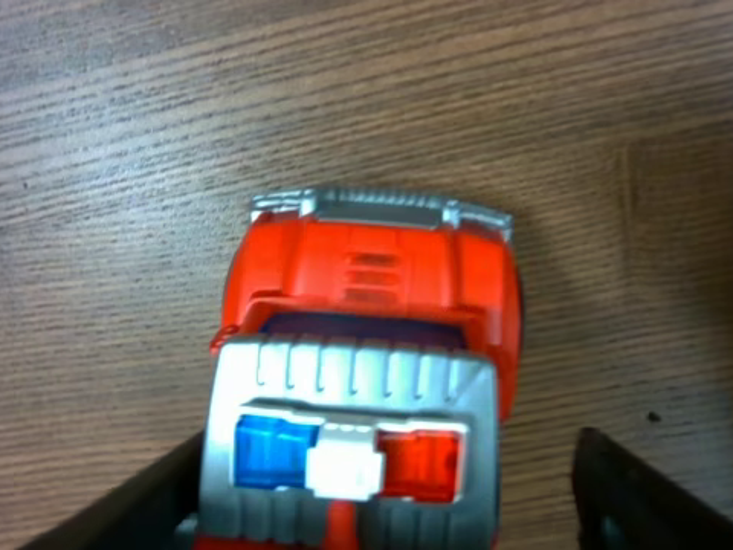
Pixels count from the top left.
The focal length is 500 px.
Measure how far pixel x=587, y=326 and pixel x=5, y=243 are from each other.
A: 32.9 centimetres
B: 15.7 centimetres
C: 68.8 centimetres
D: 7.5 centimetres
B: 15.7 centimetres
From the camera's point of view, which is nearer: pixel x=561, y=103 or pixel x=63, y=452?
A: pixel x=63, y=452
B: pixel x=561, y=103
B: pixel x=561, y=103
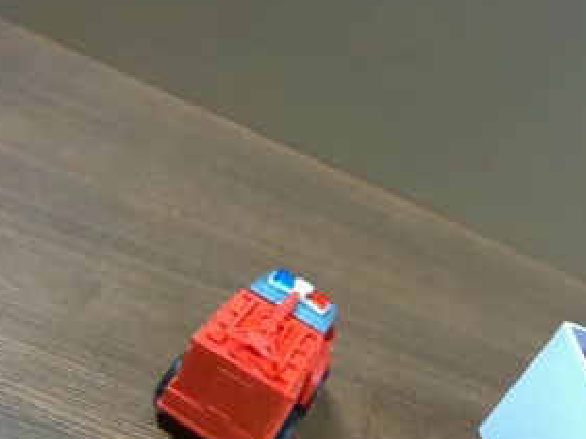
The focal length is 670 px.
Measure how far pixel x=168, y=38 and pixel x=551, y=367 are from each other.
A: 87.9 centimetres
B: 42.0 centimetres
B: 42.0 centimetres
From the camera's point of view, which is nearer: pixel x=77, y=313 or pixel x=442, y=135?
A: pixel x=442, y=135
B: pixel x=77, y=313
B: pixel x=77, y=313
